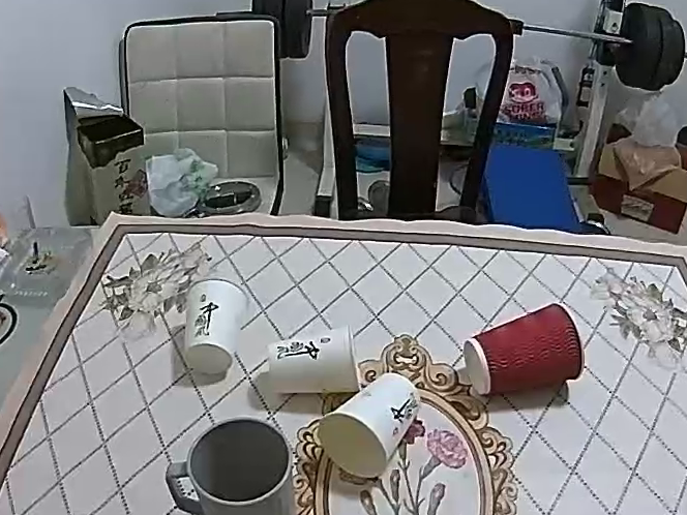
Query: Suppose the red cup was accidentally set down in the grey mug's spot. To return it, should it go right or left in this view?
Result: Right
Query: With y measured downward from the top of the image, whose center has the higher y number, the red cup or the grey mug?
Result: The grey mug
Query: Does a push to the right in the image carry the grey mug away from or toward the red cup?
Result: Toward
